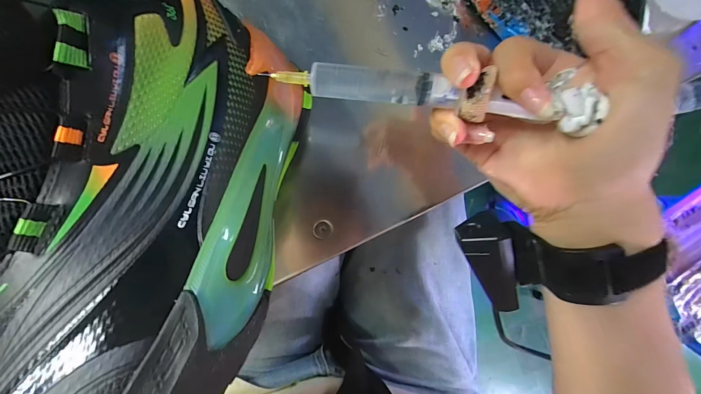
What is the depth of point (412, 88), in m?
0.146
